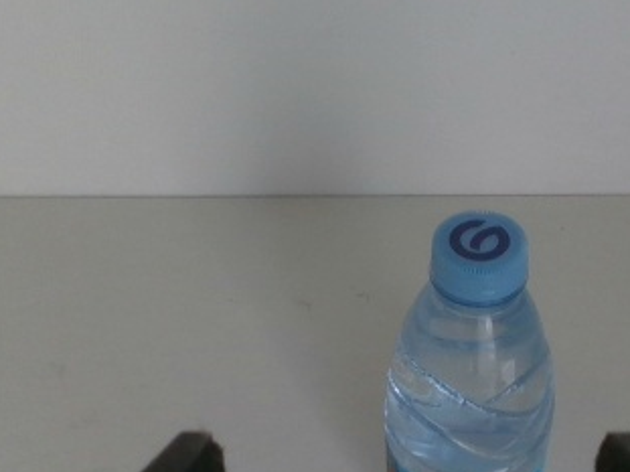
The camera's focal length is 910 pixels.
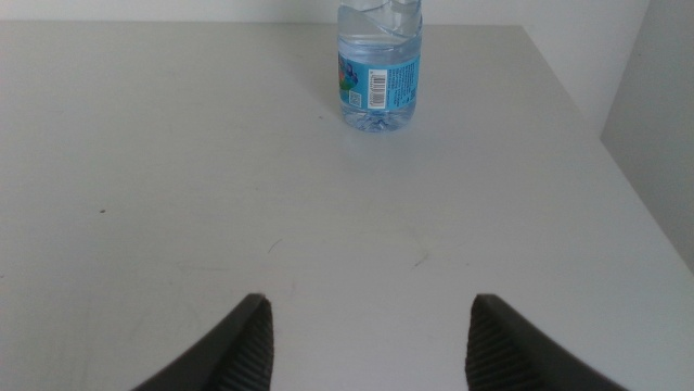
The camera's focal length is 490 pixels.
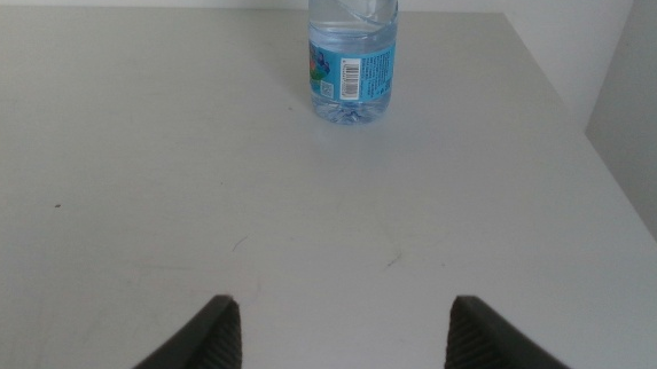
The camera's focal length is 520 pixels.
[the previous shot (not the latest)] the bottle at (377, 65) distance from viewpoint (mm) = 368
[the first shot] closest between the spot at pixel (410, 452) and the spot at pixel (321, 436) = spot at pixel (410, 452)
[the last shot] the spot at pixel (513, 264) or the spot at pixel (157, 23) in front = spot at pixel (513, 264)
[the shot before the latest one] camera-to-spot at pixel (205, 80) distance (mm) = 480
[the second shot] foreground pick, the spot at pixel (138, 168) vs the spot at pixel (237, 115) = spot at pixel (138, 168)
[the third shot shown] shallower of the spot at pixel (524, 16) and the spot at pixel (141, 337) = spot at pixel (141, 337)
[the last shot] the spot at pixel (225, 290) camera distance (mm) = 281
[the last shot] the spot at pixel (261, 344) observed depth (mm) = 256
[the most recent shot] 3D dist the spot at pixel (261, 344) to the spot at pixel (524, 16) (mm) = 516
